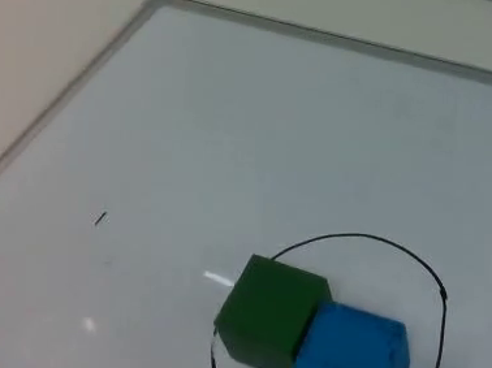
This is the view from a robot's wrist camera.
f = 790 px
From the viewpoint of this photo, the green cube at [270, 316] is 17.6 in away.
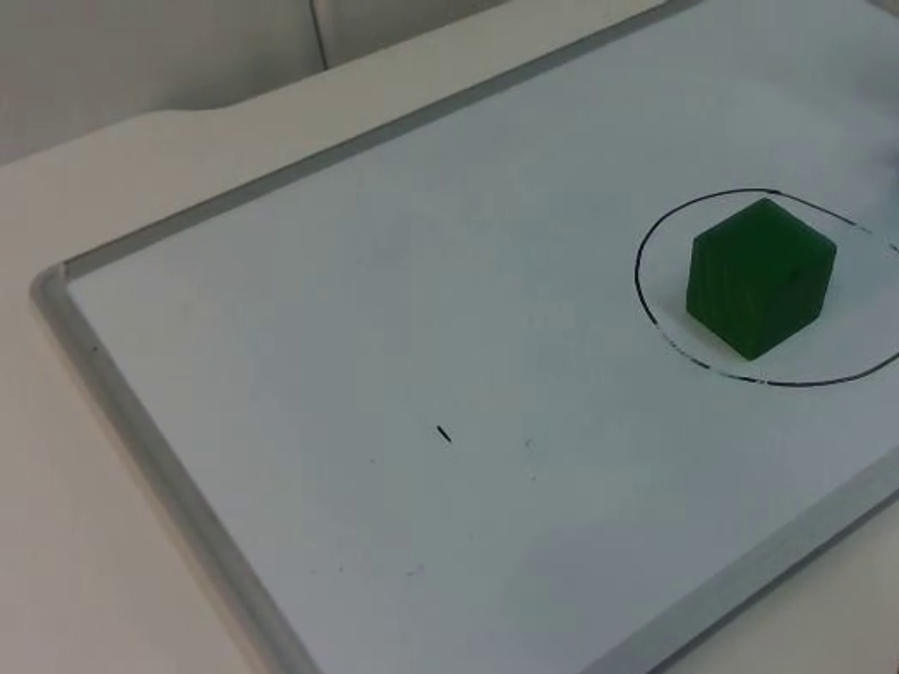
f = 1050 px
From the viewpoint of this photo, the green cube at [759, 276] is 19.6 in away.
